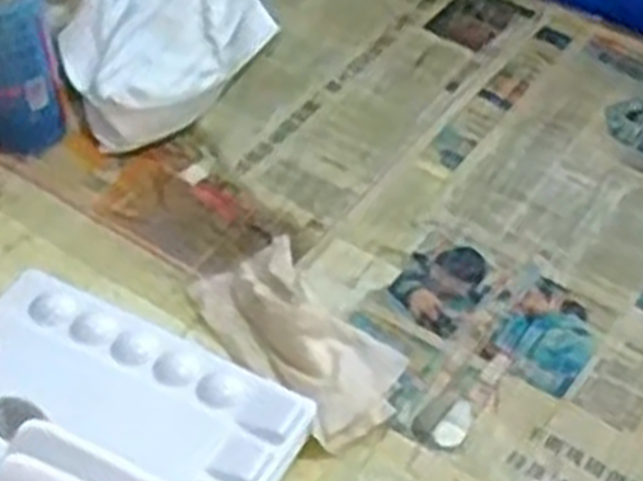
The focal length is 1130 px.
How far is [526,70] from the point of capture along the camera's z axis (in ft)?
3.402

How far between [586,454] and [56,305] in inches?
14.91

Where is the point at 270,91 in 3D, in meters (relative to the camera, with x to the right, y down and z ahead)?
(-0.045, -0.133, 1.011)

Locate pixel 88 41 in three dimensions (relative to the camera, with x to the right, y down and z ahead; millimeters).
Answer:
(-210, -180, 1030)

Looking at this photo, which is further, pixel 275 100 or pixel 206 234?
pixel 275 100

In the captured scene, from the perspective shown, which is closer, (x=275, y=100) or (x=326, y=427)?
(x=326, y=427)

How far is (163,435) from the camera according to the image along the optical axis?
0.731 metres

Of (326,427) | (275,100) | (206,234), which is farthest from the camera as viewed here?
(275,100)

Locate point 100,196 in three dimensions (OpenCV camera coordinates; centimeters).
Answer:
(-17.7, -3.5, 91.7)

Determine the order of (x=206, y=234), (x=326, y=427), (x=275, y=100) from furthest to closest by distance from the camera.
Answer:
(x=275, y=100)
(x=206, y=234)
(x=326, y=427)

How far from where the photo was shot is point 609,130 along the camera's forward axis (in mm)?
996

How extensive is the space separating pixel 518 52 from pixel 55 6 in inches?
16.97

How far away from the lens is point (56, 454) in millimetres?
238

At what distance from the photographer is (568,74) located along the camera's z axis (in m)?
1.037

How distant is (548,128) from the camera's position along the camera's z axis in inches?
38.73

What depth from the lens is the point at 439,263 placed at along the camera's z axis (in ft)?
2.884

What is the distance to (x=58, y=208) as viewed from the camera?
908 millimetres

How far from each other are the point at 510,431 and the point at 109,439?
270mm

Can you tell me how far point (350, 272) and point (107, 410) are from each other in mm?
225

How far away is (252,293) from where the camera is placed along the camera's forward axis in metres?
0.835

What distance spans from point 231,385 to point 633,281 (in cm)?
32.9

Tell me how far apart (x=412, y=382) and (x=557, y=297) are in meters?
0.139
